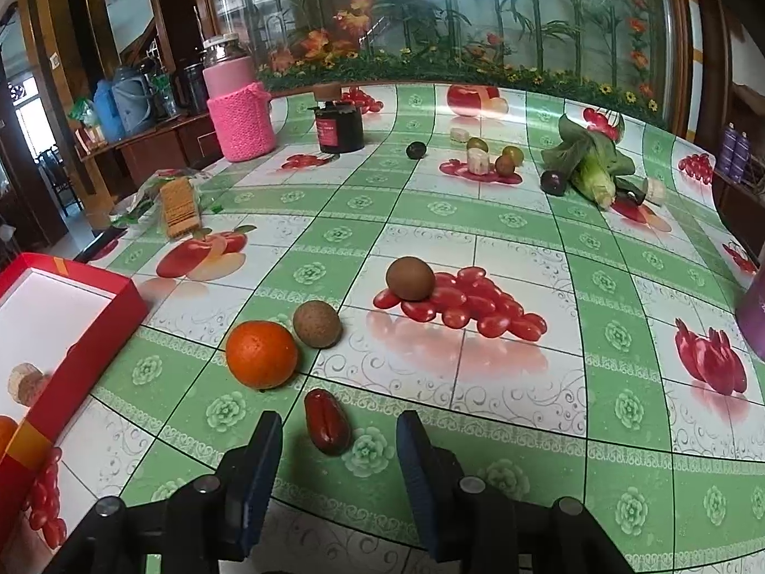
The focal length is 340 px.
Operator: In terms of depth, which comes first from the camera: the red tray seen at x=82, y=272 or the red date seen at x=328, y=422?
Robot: The red date
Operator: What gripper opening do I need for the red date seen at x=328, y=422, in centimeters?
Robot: 1.7 cm
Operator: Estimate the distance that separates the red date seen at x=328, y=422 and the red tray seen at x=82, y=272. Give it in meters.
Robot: 0.243 m
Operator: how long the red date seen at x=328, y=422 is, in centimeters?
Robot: 2.9 cm
